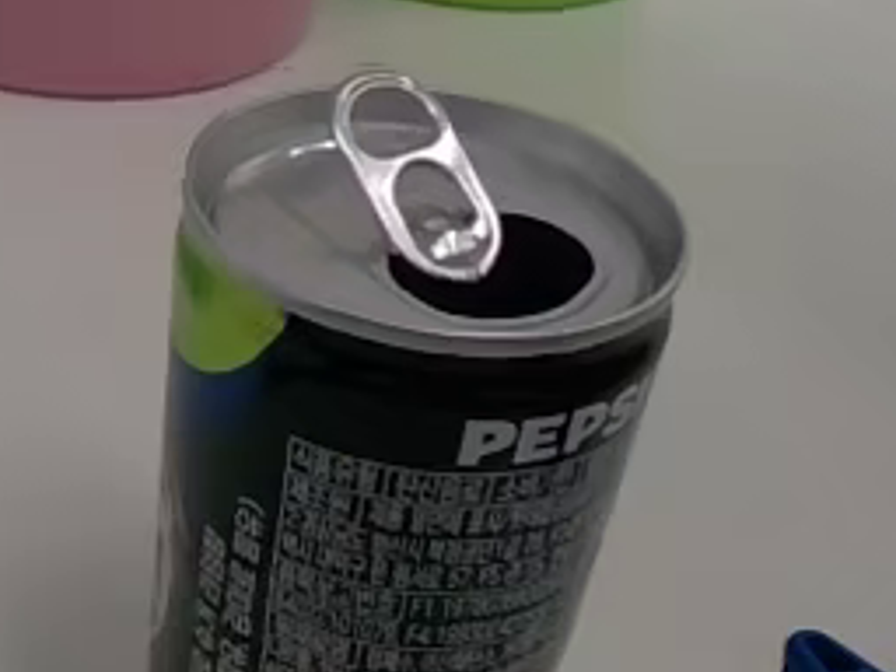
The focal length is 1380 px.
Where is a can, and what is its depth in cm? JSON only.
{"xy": [400, 554], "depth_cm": 13.7}
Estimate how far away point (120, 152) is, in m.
0.363
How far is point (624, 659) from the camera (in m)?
0.229
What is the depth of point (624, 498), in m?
0.263
